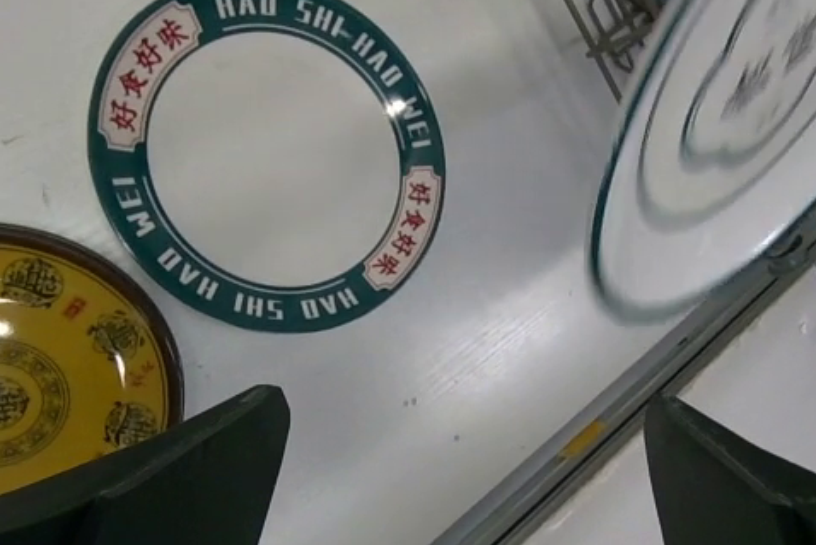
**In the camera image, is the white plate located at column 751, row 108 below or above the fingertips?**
In the camera image, the white plate located at column 751, row 108 is above the fingertips.

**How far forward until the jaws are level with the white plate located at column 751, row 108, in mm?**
104 mm from the fingertips.

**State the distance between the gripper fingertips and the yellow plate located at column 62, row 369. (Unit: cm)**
Approximately 24 cm.

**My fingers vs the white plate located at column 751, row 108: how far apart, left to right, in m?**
It's 0.09 m to the right.

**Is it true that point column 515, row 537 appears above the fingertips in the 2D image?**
No.

